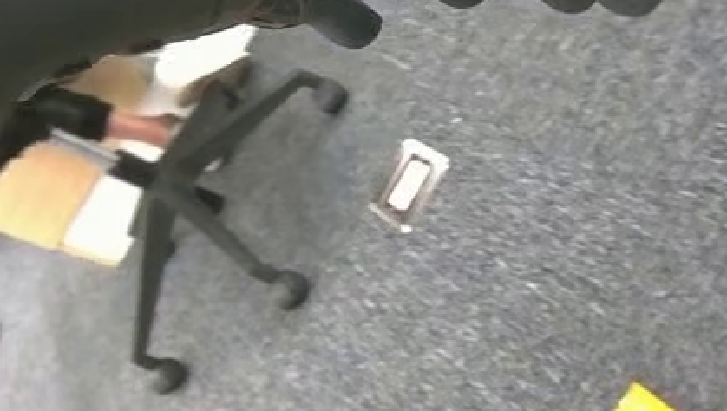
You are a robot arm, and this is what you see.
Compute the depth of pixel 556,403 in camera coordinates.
approx. 75.7 cm

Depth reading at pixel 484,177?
approx. 99.7 cm

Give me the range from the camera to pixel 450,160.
approx. 107.6 cm

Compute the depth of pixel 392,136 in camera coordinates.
approx. 122.6 cm

